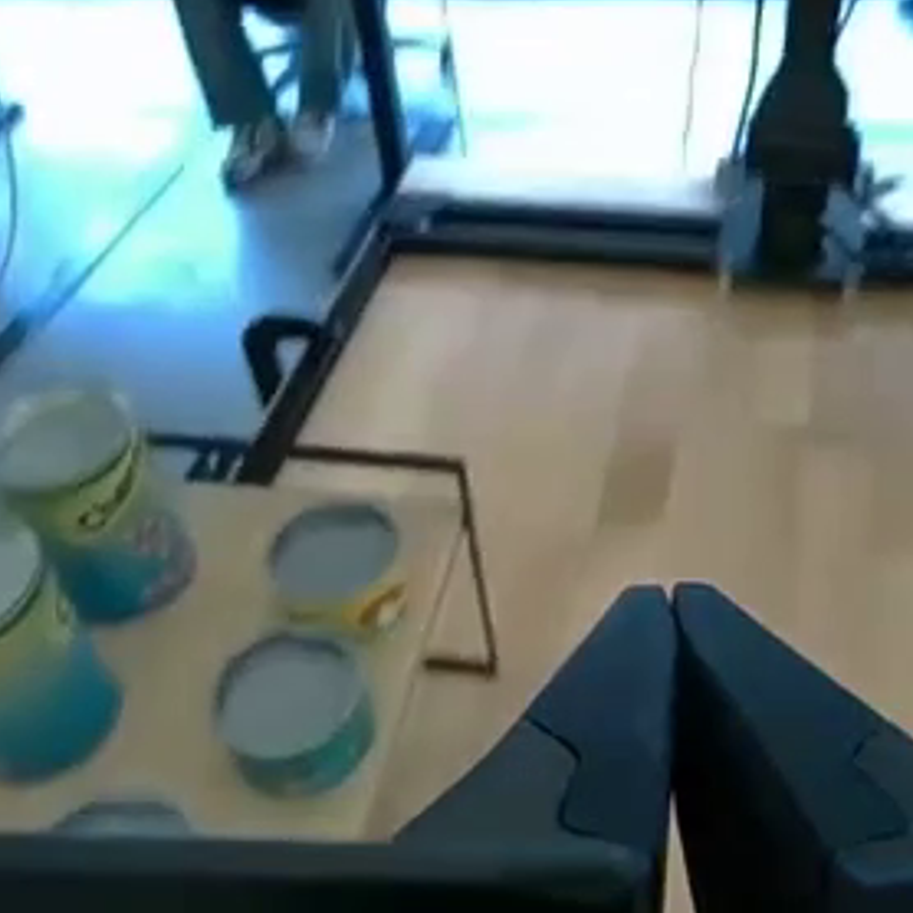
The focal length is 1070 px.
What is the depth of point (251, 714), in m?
0.434
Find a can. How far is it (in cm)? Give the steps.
Location: (67, 467)
Endpoints: (27, 399), (165, 604)
Size in pixels = √((165 - 27)² + (604 - 399)²) = 247 px
True size ≈ 11.4 cm
Distance from the camera = focal length · true size / size in pixels = 1070 · 11.4 / 247 = 49.4 cm
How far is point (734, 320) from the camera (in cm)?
90.0
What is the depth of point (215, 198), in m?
2.885
